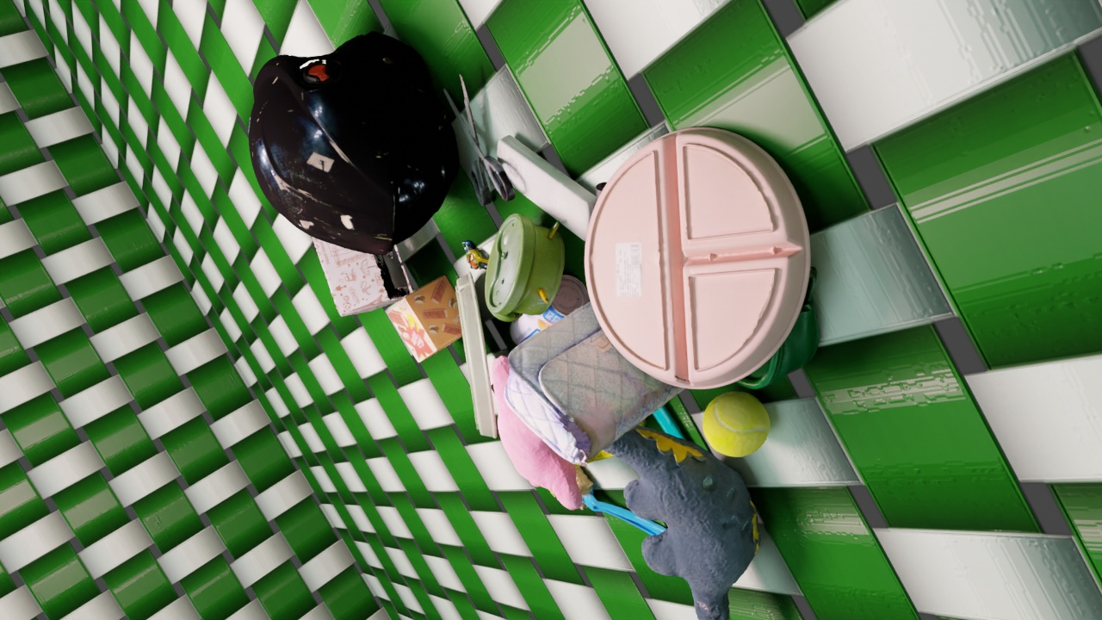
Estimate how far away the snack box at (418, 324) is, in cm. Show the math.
Opposite edges: (393, 327), (455, 291)
Physical size across the view: about 10.9 cm
Size in pixels = sqrt((455 - 393)^2 + (327 - 291)^2) = 72 px
Focal length: about 790 px
Distance from the camera = focal length * physical size / size in pixels = 790 * 10.9 / 72 = 119.6 cm
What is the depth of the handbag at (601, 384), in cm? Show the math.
Opposite edges: (507, 356), (679, 391)
Physical size across the view: about 17.7 cm
Size in pixels = sqrt((679 - 507)^2 + (391 - 356)^2) = 176 px
Distance from the camera = focal length * physical size / size in pixels = 790 * 17.7 / 176 = 79.4 cm
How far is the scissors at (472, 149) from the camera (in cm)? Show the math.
Opposite edges: (458, 75), (514, 198)
Physical size across the view: about 15.9 cm
Size in pixels = sqrt((514 - 458)^2 + (198 - 75)^2) = 135 px
Distance from the camera = focal length * physical size / size in pixels = 790 * 15.9 / 135 = 93.0 cm
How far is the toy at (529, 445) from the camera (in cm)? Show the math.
Opposite edges: (490, 367), (579, 509)
Physical size across the view: about 20.8 cm
Size in pixels = sqrt((579 - 490)^2 + (509 - 367)^2) = 168 px
Distance from the camera = focal length * physical size / size in pixels = 790 * 20.8 / 168 = 97.8 cm
